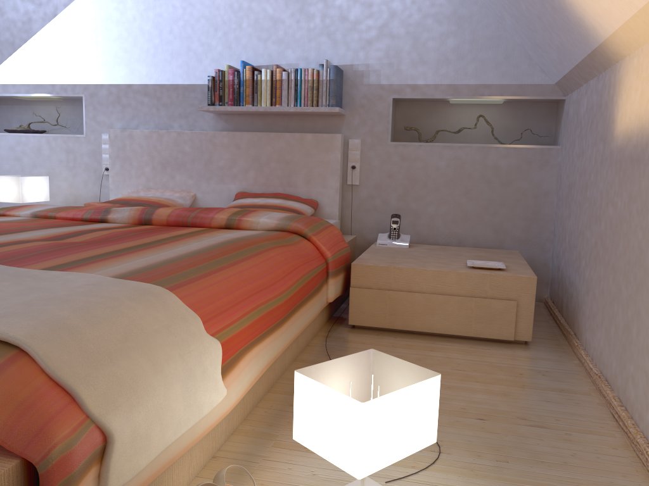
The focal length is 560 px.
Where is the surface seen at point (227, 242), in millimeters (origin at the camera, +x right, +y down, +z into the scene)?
(-373, -1, 2154)

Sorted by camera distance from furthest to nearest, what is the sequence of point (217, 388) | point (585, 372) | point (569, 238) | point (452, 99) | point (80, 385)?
1. point (452, 99)
2. point (569, 238)
3. point (585, 372)
4. point (217, 388)
5. point (80, 385)

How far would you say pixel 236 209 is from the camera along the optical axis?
287 cm

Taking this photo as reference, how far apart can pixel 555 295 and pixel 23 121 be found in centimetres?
414

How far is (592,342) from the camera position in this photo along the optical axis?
2314 mm

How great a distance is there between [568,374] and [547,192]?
4.72 feet

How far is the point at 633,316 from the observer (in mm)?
1816

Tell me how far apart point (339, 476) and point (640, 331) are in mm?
1034

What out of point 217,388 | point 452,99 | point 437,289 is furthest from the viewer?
point 452,99

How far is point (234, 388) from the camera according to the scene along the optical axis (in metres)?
1.47

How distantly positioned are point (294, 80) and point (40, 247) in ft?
6.58

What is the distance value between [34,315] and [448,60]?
9.68 ft

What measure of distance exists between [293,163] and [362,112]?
549mm

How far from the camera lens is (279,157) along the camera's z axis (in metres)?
3.63

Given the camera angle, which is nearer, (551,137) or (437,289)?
(437,289)

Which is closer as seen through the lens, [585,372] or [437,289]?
[585,372]

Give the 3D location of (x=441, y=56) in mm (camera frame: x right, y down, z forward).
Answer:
(710, -1133, 3411)

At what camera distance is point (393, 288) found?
8.90 ft

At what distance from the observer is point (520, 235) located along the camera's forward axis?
11.3ft

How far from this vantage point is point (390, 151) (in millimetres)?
3556

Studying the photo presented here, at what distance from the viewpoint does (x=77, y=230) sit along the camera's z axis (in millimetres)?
2388

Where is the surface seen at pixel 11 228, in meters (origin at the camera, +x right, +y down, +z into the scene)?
(-1.32, -0.06, 2.37)

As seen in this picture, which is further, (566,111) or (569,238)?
(566,111)
